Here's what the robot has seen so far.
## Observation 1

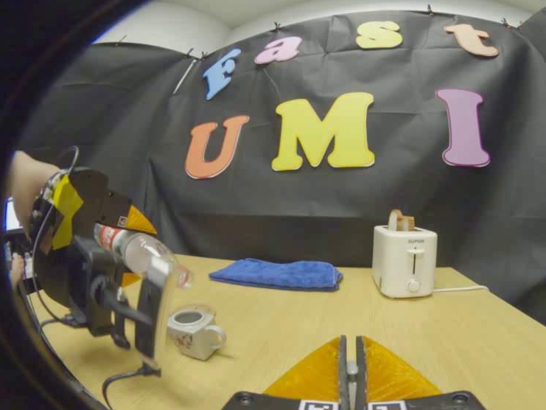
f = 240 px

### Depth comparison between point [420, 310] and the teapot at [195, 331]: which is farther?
point [420, 310]

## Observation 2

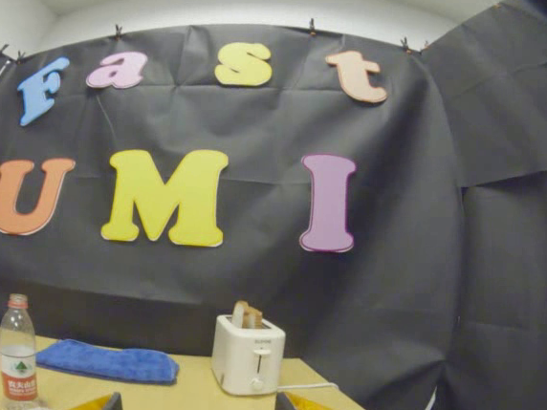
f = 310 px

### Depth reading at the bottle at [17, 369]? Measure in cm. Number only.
26

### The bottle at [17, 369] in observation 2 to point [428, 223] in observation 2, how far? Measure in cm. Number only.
104

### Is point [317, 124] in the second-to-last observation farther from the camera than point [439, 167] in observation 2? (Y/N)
N

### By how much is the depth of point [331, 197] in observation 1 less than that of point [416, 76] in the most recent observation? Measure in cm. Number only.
30

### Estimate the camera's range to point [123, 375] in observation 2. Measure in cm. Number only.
50

